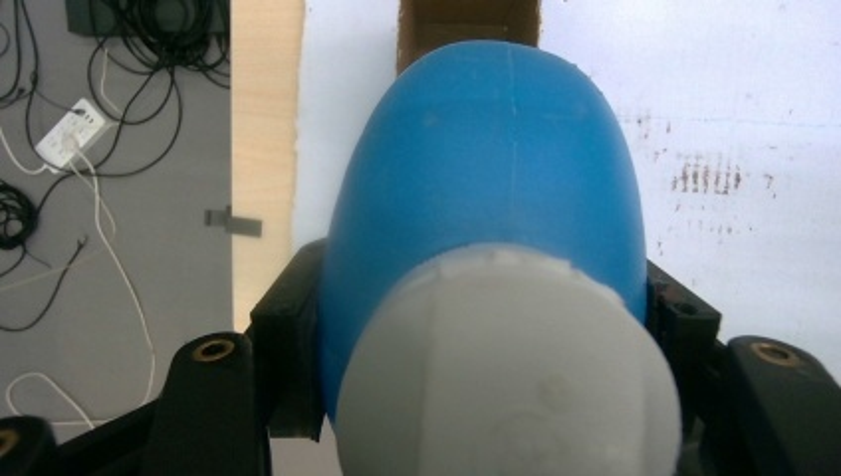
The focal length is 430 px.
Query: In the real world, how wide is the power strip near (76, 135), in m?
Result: 0.099 meters
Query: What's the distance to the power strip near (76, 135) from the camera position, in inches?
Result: 45.9 inches
